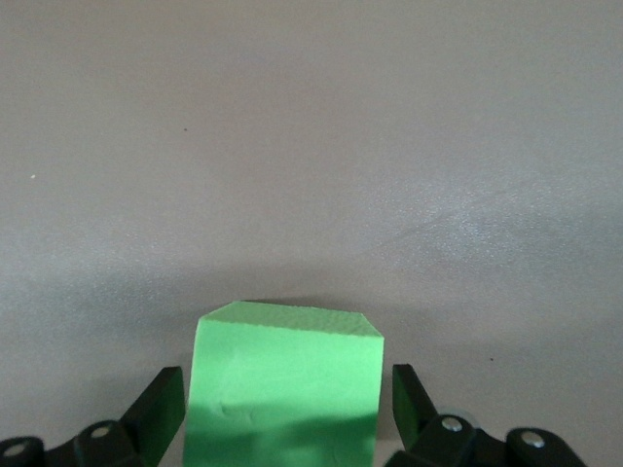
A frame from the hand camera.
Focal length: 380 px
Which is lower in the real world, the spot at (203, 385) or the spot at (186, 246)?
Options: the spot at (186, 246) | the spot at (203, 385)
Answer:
the spot at (186, 246)
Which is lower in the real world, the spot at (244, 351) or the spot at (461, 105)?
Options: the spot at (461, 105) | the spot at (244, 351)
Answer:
the spot at (461, 105)
